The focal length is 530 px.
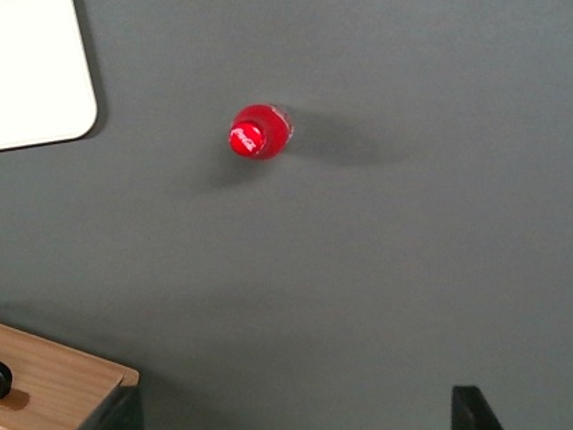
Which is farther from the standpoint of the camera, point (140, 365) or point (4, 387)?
point (140, 365)

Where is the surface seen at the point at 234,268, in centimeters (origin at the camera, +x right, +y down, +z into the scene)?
(-6.2, 6.5, 64.3)

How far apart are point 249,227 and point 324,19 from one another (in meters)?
0.252

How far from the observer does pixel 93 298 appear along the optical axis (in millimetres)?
665

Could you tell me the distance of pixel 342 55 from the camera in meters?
0.583

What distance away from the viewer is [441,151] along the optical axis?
23.49 inches

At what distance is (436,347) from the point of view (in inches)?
25.49

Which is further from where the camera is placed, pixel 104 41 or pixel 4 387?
pixel 104 41

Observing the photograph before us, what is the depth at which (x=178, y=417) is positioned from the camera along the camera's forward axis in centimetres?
69.0

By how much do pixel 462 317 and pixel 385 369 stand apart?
11.6 cm

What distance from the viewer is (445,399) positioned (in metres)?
0.661

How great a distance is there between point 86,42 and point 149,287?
0.293 meters

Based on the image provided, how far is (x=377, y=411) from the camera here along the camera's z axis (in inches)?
26.40

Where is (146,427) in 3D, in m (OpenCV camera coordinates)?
(-0.182, 0.279, 0.696)

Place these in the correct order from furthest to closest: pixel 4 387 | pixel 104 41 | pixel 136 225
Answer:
pixel 136 225
pixel 104 41
pixel 4 387

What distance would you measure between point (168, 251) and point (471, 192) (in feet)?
1.211

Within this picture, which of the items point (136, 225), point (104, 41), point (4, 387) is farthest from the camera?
point (136, 225)

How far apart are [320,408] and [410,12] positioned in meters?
0.494

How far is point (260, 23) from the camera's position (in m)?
0.582

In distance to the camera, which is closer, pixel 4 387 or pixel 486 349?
pixel 4 387

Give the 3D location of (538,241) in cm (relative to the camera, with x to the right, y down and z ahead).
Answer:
(30.3, 3.2, 61.1)

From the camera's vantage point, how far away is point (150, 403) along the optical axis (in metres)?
0.688

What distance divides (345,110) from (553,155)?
9.79 inches
